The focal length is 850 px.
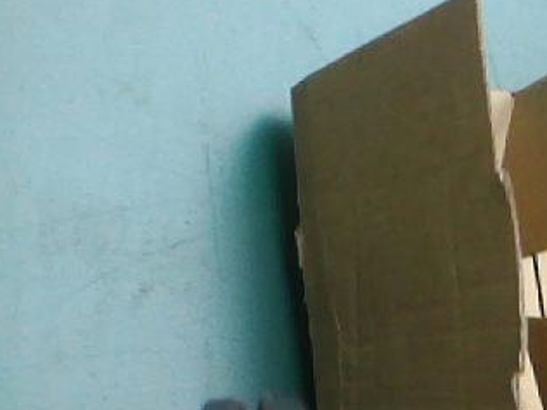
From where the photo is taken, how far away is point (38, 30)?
336 mm

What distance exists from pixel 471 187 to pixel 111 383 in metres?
0.146

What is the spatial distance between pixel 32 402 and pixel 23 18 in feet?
0.485

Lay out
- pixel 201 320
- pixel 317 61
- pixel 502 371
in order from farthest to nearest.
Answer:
1. pixel 317 61
2. pixel 201 320
3. pixel 502 371

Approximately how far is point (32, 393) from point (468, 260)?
0.156m

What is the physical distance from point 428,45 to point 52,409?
17.7 centimetres

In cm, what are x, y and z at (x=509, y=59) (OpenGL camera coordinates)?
(11.8, 7.3, -43.7)

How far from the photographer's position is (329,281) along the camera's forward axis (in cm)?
31.6

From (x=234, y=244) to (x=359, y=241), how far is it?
63mm

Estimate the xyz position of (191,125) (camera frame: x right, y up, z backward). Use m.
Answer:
(-0.034, 0.033, -0.352)

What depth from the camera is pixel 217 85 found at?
36.3 cm

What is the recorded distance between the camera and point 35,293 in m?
0.306

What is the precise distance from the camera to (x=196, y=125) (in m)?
0.353

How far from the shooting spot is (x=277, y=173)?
363 mm

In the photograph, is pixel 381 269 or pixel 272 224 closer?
pixel 381 269

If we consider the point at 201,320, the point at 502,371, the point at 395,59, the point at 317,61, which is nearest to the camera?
the point at 502,371

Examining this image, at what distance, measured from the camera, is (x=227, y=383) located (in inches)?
12.86

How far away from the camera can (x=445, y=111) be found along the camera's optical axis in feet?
0.878

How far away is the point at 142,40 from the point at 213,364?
0.136 meters

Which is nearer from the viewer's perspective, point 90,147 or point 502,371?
point 502,371

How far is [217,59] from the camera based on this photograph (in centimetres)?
36.6

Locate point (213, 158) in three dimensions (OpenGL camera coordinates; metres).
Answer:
(-0.025, 0.019, -0.352)

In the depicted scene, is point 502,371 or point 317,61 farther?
point 317,61
